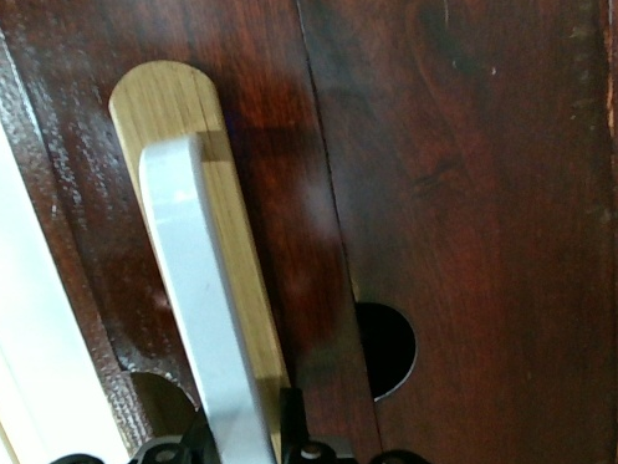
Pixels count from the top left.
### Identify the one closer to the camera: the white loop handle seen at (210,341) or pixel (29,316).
the white loop handle seen at (210,341)

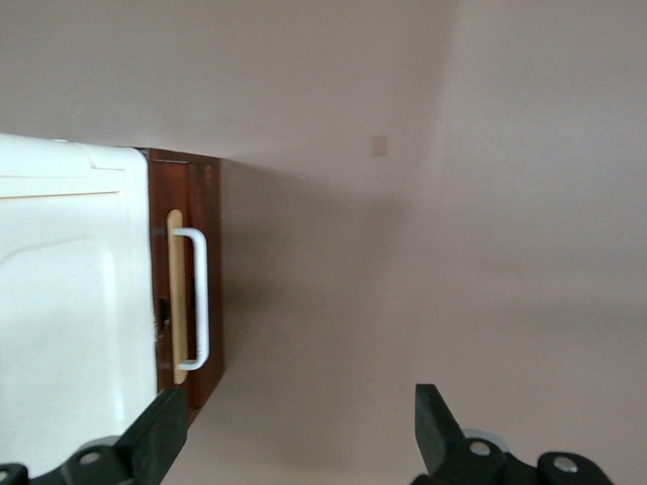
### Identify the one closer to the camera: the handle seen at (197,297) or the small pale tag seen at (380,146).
the handle

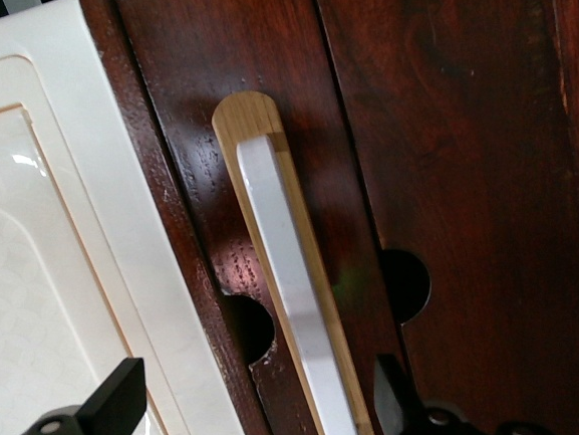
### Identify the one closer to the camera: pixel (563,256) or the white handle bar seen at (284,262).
the white handle bar seen at (284,262)

